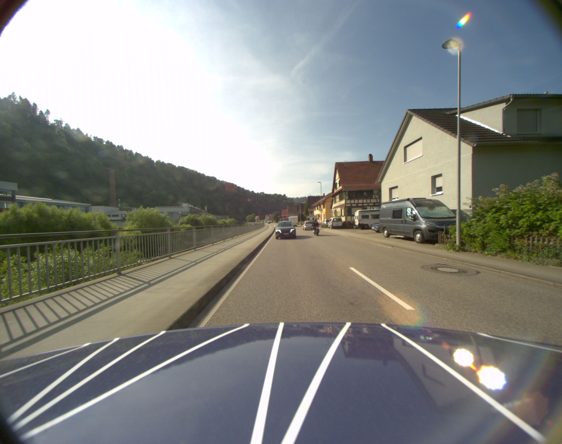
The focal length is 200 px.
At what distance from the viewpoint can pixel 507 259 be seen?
6136 millimetres

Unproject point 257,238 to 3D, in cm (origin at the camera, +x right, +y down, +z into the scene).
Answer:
(-236, 132, 1879)

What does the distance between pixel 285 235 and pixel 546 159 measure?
15659mm

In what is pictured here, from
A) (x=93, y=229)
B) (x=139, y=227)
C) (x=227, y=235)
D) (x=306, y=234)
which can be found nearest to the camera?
(x=227, y=235)

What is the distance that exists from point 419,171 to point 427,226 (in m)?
5.98

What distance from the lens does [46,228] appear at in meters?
26.9

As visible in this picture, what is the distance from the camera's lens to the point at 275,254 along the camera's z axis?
33.3 feet

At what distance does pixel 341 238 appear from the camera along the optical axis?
1738 cm

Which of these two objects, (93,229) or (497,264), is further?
(93,229)

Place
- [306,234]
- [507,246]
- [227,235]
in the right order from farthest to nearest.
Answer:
1. [306,234]
2. [227,235]
3. [507,246]

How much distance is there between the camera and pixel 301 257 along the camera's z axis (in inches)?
358

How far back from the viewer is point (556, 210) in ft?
17.2

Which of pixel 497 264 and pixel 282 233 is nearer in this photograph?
pixel 497 264

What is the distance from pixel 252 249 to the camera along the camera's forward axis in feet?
36.7

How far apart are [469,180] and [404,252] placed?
18.3 feet

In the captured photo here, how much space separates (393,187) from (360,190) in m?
12.3

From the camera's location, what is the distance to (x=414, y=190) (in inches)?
569

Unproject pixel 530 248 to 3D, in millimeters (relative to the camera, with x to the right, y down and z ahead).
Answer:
(7143, 689, 5671)

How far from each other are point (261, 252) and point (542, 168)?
601 inches

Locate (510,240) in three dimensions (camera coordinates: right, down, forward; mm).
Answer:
(7152, 523, 6176)

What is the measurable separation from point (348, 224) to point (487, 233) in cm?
2310

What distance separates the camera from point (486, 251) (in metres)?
6.91

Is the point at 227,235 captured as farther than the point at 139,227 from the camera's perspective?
No
